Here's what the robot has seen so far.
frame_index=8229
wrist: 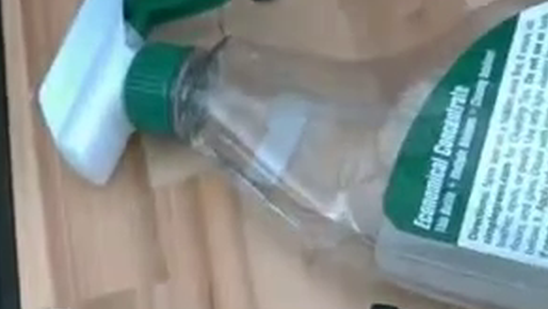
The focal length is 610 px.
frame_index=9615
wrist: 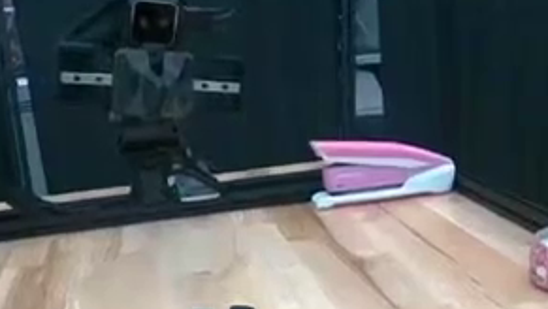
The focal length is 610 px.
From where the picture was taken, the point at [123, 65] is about 55 centimeters away.
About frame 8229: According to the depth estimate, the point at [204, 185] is 22 centimeters from the camera.
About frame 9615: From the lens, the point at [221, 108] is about 61 centimeters away.
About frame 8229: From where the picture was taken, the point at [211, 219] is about 21 centimeters away.
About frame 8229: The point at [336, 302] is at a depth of 19 centimeters.
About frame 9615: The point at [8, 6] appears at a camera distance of 105 centimeters.
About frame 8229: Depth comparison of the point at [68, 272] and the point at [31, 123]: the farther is the point at [31, 123].
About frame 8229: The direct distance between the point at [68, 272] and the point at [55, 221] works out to 2 centimeters.
